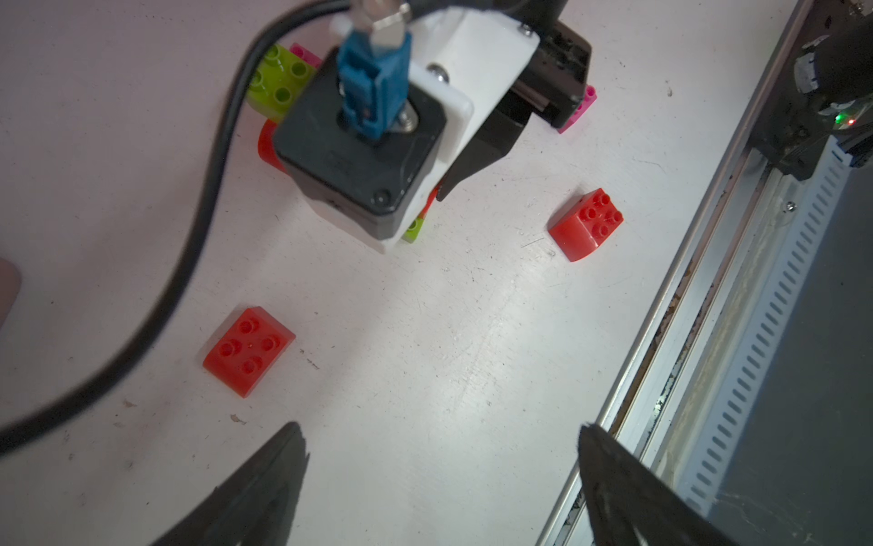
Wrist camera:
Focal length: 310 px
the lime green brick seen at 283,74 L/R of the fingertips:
left
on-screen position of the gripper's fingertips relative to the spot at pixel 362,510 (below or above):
above
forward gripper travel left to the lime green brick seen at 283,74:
12.7 centimetres
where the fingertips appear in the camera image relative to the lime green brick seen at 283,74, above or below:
below
